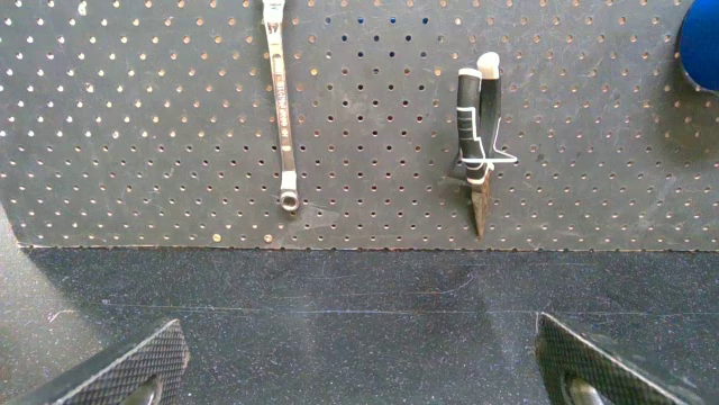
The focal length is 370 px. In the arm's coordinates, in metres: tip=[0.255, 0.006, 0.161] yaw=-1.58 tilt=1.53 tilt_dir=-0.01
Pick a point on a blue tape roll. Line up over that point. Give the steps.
Blue tape roll: at (701, 45)
Where the gripper would land: below the image
Gap right in the image ≈ 0.252 m
Gap up in the image ≈ 0.250 m
Image right, in the arm's axes = (cos(yaw), sin(yaw)) = (cos(-1.58), sin(-1.58)) = (-0.009, -1.000)
Image up, in the arm's axes = (-sin(yaw), cos(yaw)) = (1.000, -0.009)
Move = gap right × image right + gap up × image up = 0.252 × (-0.009, -1.000) + 0.250 × (1.000, -0.009) = (0.248, -0.254) m
Goal = tip + move = (0.255, 0.006) + (0.248, -0.254) = (0.503, -0.248) m
Length of the move = √(0.248² + (-0.254)²) = 0.355 m
Lined up to begin with (within 0.02 m)? 0.355 ≥ 0.02, so no
